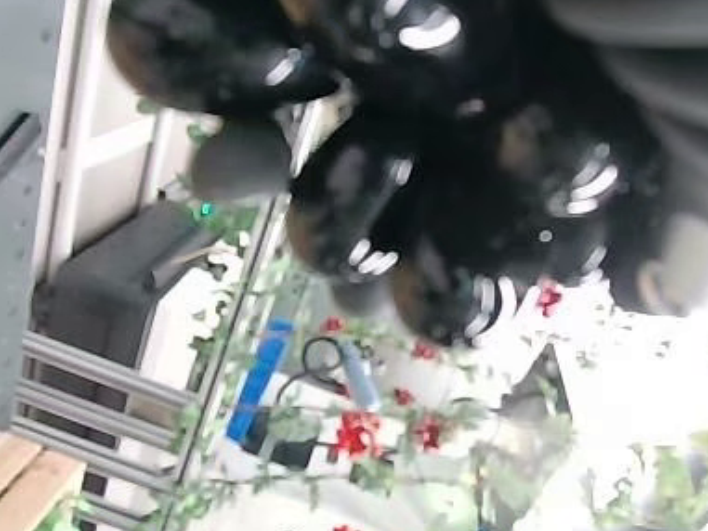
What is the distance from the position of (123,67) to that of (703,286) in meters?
0.099

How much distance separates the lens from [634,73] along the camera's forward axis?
0.213ft

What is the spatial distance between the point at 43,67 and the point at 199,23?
2.620ft

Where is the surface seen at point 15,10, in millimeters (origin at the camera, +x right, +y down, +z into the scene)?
(-345, -262, 693)

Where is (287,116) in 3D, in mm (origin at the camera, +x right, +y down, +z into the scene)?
(-12, -28, 117)

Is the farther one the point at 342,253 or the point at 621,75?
the point at 342,253

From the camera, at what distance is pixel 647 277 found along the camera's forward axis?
0.090 meters

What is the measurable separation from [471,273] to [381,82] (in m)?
0.033

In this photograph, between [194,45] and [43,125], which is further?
[43,125]

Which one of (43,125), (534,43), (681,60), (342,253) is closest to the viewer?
(681,60)

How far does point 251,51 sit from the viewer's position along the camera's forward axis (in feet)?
0.319

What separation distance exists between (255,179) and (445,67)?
5.2 cm

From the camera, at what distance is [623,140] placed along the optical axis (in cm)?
8.0

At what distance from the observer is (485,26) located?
81mm

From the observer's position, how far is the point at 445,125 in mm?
95

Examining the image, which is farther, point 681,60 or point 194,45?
point 194,45

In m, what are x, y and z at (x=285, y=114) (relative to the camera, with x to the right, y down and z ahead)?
(-0.012, -0.028, 0.115)

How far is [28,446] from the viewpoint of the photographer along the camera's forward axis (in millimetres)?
1121

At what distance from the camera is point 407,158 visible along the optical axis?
10.0 centimetres

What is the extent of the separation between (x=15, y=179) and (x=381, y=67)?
87.2 cm

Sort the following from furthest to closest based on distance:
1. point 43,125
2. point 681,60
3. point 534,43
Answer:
1. point 43,125
2. point 534,43
3. point 681,60

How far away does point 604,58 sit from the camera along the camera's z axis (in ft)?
0.230
